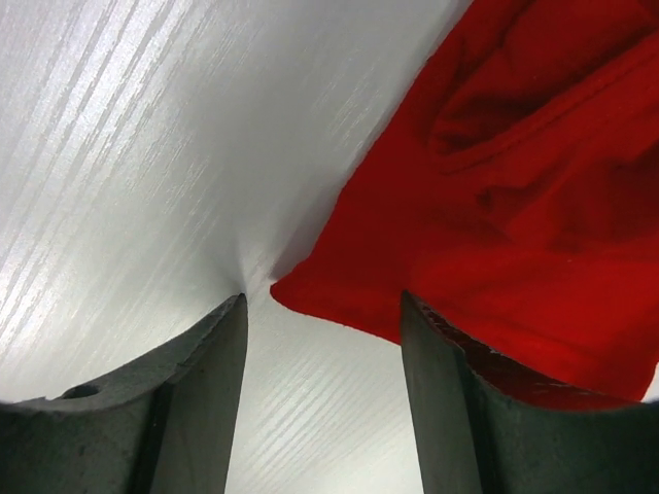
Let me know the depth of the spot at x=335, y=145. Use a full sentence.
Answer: The spot at x=335, y=145 is at a depth of 127 mm.
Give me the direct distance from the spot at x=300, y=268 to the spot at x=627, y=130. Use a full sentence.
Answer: Taking depth into account, the spot at x=300, y=268 and the spot at x=627, y=130 are 97 mm apart.
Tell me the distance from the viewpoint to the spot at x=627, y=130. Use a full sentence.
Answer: The estimated depth of the spot at x=627, y=130 from the camera is 107 mm.
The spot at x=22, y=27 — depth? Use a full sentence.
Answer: The depth of the spot at x=22, y=27 is 102 mm.
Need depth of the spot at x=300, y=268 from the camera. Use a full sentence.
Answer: The spot at x=300, y=268 sits 146 mm from the camera.
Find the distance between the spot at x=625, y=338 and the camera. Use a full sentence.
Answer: The spot at x=625, y=338 appears at a camera distance of 184 mm.
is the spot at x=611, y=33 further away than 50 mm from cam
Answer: Yes
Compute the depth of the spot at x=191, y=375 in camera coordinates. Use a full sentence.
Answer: The distance between the camera and the spot at x=191, y=375 comes out to 83 mm.
